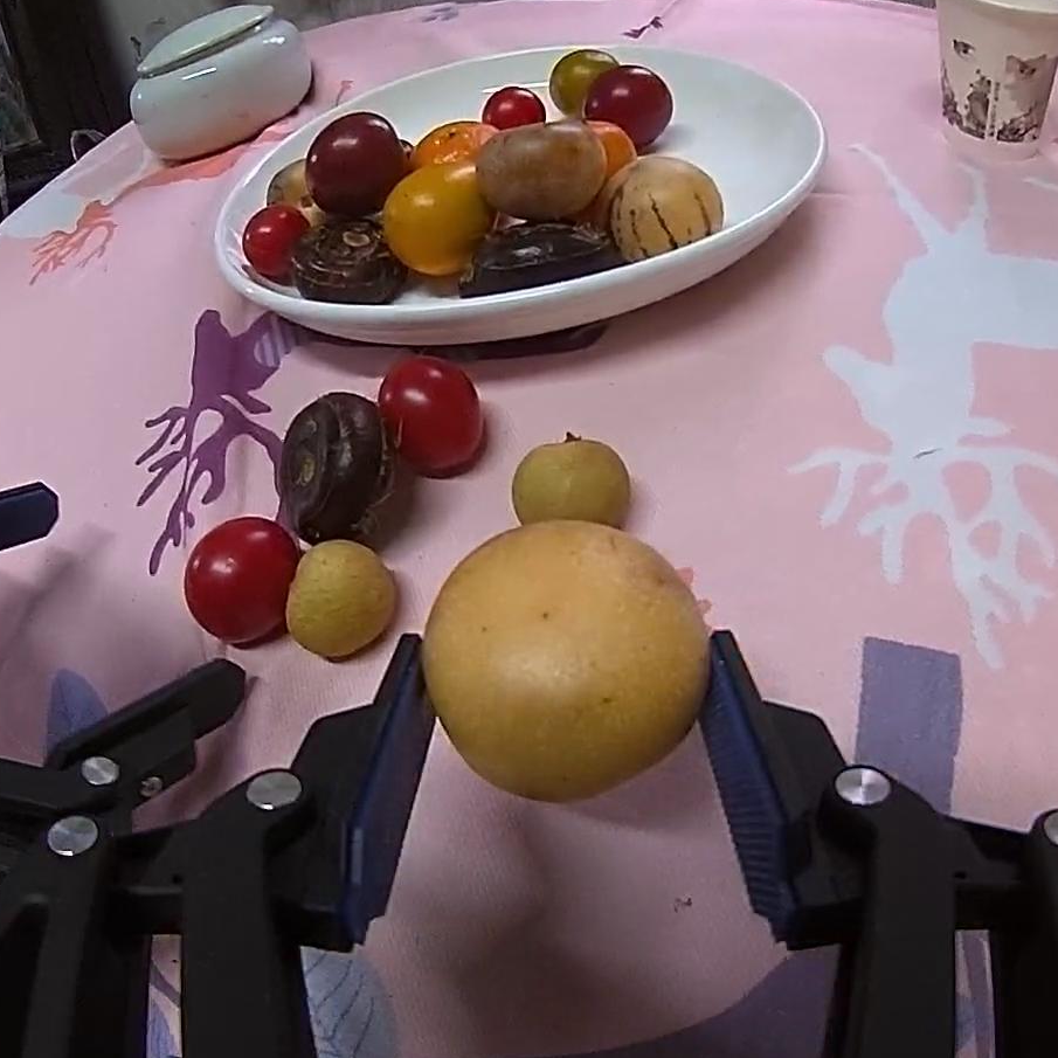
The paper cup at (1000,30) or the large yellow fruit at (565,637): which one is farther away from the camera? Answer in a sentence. The paper cup is farther.
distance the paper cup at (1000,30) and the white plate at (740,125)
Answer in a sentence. The distance is about 0.133 meters.
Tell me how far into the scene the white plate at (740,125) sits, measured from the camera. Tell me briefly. 0.295 meters from the camera.
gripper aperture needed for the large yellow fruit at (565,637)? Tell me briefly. About 0.042 meters.
